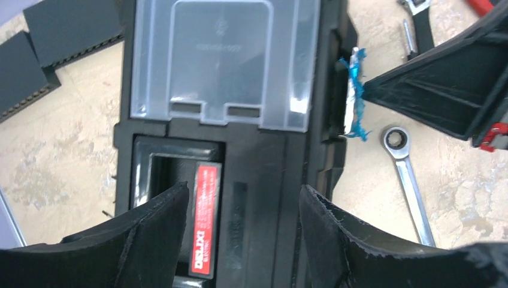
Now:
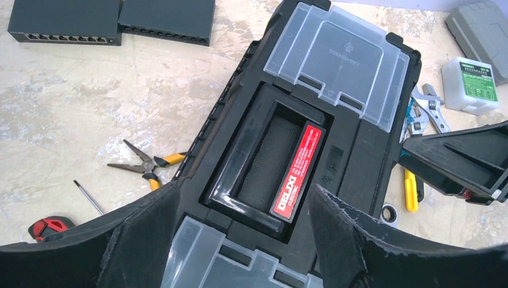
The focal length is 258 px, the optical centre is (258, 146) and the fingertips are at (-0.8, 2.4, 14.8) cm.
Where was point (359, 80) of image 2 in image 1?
[246, 71]
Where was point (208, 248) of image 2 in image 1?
out of view
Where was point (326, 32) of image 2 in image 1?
[184, 18]
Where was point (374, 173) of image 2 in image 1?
[292, 201]
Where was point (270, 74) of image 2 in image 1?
[139, 119]
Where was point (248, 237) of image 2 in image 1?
out of view
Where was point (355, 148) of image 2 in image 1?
[260, 176]
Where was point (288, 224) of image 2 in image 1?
[209, 280]
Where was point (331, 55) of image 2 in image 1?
[201, 52]
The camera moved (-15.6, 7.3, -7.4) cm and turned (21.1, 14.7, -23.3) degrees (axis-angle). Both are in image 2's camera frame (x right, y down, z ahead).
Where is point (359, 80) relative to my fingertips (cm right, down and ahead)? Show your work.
Match in image 1: (246, 71)
Lens distortion: small
Without the rotation = (246, 71) rotated by (-21.1, -14.7, 23.3) degrees = (192, 153)
Disparity in x = 192 - 359 = -167 px
Pixels from centre = 192 - 258 = -66 px
Depth = (focal length * move right - pixels from centre * move ahead) / disparity = (258 * (-15.6) - (-66) * (-7.4)) / (-167) = (-4024.8 - 488.4) / (-167) = -4513.2 / (-167) = 27.0 cm
Right of the camera ≈ 10.7 cm
Down from the camera ≈ -7.0 cm
Offset = (right, down, depth) - fingertips = (10.7, -7.0, 27.0) - (-0.8, 2.4, 14.8) = (11.5, -9.4, 12.2) cm
Would closing now pinch that exact spot? no
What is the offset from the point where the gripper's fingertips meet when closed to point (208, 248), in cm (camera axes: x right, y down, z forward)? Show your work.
Match in image 1: out of view, so can't triangulate
Depth ≈ 19.2 cm
Right of the camera = (x - centre x) * depth / focal length = (208 - 258) * 19.2 / 258 = -3.7 cm
Down from the camera = (y - centre y) * depth / focal length = (248 - 146) * 19.2 / 258 = 7.6 cm
Offset = (right, down, depth) - fingertips = (-3.7, 7.6, 19.2) - (-0.8, 2.4, 14.8) = (-2.9, 5.2, 4.4) cm
Would closing now pinch that exact spot? no
